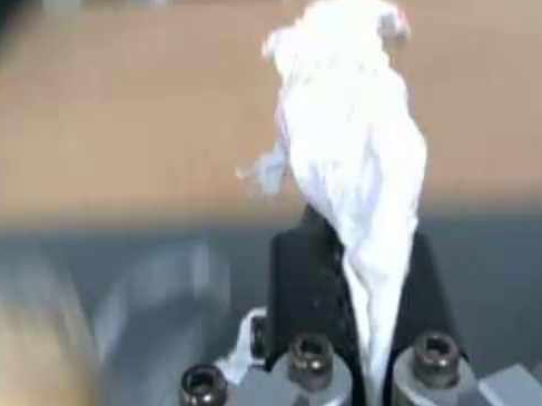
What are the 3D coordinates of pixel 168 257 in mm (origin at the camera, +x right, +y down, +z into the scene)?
(-47, 19, 252)

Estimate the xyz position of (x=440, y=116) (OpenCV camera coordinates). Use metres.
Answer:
(0.101, -0.039, 0.321)

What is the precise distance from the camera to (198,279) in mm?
242

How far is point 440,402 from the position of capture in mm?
91

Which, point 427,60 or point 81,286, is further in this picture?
point 427,60

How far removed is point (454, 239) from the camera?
247mm

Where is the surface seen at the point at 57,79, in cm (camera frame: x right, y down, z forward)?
(-14.4, -6.3, 37.4)

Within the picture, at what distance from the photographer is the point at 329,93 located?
0.123 metres

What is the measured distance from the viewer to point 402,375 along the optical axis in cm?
9.7

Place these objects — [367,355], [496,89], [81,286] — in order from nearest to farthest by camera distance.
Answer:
[367,355], [81,286], [496,89]

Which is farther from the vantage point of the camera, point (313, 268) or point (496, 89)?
point (496, 89)

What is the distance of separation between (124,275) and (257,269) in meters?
0.060

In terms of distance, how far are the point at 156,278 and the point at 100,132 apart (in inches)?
4.59

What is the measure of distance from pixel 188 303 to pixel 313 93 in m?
0.128

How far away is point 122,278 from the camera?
0.245 metres

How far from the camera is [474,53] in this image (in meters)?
0.367

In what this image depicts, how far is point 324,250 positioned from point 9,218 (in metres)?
0.217

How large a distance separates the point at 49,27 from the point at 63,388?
1.058 feet

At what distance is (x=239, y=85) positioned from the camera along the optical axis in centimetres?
35.7

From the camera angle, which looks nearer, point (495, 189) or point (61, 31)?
point (495, 189)

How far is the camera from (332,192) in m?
0.119

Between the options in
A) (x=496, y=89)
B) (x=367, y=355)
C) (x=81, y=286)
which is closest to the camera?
(x=367, y=355)

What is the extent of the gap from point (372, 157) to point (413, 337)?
3.0 centimetres
